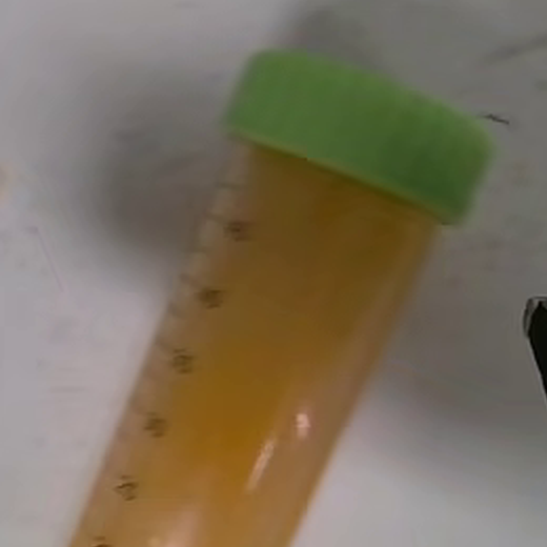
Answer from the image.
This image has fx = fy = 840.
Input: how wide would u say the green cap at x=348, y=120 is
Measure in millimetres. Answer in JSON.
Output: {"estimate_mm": 12}
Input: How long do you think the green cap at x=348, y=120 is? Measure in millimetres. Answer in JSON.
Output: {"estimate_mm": 33}
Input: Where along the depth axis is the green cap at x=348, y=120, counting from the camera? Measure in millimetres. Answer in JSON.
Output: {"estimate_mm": 100}
